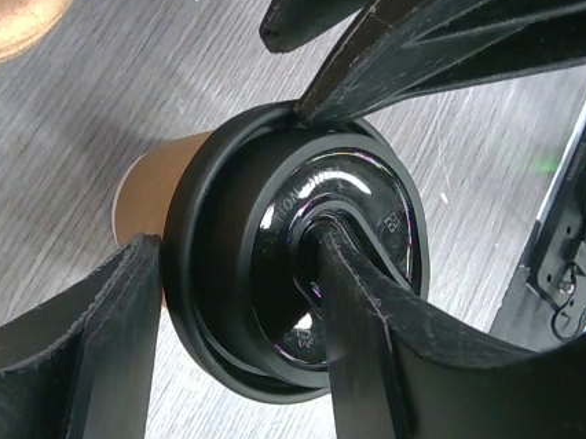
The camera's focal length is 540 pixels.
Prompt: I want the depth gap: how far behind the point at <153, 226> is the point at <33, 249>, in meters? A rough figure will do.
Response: 0.04

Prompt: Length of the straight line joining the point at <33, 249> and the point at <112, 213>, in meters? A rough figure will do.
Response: 0.03

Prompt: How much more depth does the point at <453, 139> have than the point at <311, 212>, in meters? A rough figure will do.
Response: 0.19

